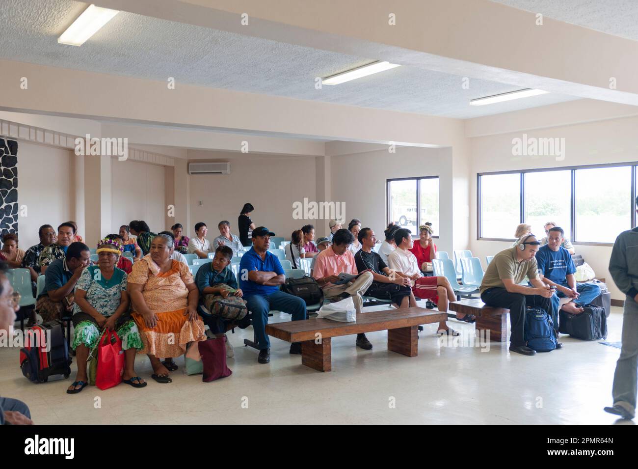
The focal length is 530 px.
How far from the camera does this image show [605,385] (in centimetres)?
424

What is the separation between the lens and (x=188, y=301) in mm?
4668

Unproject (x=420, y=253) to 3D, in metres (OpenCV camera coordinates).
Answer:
(1.43, 0.26, 7.48)

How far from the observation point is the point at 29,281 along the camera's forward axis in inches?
229

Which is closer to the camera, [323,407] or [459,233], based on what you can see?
[323,407]

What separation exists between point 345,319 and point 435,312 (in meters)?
1.01

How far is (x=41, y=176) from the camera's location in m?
9.00

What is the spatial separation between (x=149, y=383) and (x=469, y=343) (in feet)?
10.6

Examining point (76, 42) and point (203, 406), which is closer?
point (203, 406)

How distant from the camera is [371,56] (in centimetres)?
452

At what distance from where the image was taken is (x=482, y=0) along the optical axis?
4605 mm

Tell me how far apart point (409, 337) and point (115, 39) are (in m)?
4.19

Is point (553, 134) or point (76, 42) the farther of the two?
point (553, 134)

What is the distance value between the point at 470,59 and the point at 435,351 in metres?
2.77

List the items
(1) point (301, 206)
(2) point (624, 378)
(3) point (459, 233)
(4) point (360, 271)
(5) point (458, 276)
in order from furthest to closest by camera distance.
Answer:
(1) point (301, 206)
(3) point (459, 233)
(5) point (458, 276)
(4) point (360, 271)
(2) point (624, 378)

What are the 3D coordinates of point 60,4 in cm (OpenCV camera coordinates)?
(-220, -196, 454)

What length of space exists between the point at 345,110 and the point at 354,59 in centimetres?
247

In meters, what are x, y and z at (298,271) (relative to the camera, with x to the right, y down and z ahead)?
(-0.24, 0.43, 6.27)

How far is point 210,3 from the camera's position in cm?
344

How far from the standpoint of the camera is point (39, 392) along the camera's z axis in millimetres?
4121

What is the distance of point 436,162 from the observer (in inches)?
424

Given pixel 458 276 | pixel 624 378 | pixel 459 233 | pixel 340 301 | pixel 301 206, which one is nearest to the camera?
pixel 624 378

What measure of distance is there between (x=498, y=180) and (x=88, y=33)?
24.3 ft
